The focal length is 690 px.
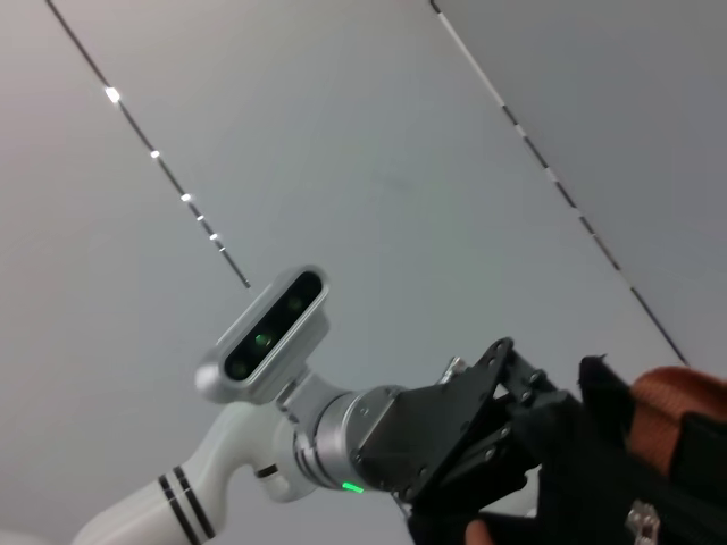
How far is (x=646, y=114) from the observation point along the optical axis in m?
0.67

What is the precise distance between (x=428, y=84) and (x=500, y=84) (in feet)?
0.30

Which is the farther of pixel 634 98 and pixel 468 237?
pixel 468 237

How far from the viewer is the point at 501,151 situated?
902 millimetres

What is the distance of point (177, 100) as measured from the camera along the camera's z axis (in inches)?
34.07

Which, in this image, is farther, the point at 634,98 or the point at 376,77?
the point at 376,77

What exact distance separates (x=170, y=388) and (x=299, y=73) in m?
0.43

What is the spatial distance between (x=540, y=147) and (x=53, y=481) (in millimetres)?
716

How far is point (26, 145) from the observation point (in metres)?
0.84

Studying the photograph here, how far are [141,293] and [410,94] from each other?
42.2 centimetres

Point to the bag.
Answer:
[613, 466]

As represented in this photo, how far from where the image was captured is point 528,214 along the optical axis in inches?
35.34

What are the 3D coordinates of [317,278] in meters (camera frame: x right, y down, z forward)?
(-0.031, 0.003, 0.398)

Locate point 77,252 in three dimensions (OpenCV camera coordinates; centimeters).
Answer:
(-35.2, -2.6, 83.2)

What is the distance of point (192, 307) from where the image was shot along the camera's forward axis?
84.3 centimetres

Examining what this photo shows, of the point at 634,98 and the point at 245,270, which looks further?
the point at 245,270

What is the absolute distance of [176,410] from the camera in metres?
0.83

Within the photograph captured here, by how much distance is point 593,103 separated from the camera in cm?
74.0
